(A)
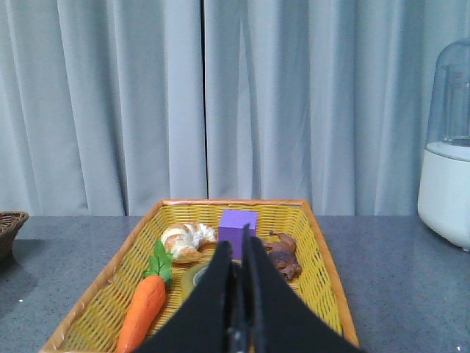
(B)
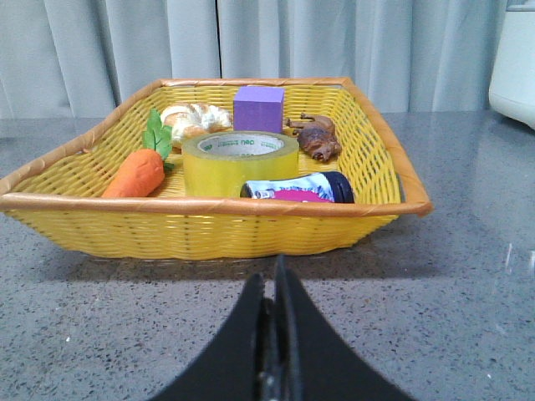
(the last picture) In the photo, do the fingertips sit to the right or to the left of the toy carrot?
right
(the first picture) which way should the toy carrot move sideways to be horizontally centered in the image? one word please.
right
